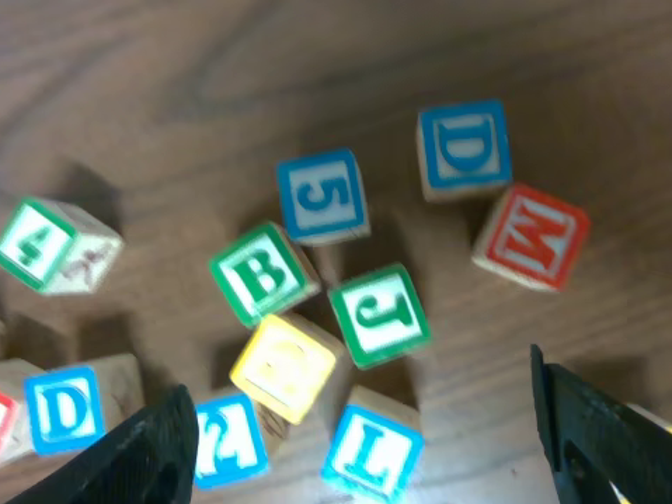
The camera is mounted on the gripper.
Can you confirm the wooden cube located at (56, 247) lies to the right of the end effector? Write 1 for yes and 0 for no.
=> 0
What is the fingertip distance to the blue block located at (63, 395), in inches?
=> 5.6 in, roughly.
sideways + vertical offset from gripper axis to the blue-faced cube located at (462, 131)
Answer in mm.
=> Move 40 mm to the right and 41 mm up.
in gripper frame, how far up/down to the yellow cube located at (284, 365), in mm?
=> The TCP, moving up or down in the end effector's frame to center on the yellow cube located at (284, 365), needs to go 38 mm down.
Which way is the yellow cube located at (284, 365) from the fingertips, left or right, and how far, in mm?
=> 26 mm to the left.
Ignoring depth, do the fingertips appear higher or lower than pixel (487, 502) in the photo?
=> In the photo, the fingertips appear higher than pixel (487, 502).
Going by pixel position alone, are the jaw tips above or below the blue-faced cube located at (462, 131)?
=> In the picture, the jaw tips are below the blue-faced cube located at (462, 131).
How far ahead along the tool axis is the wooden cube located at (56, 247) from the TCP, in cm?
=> 9.3 cm from the fingertips.
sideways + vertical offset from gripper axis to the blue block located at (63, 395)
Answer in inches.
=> Aligning the claw with the blue block located at (63, 395) in the end effector's frame takes 4.5 in to the left and 2.1 in down.
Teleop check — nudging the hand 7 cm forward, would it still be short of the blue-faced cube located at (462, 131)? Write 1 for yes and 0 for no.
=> 1
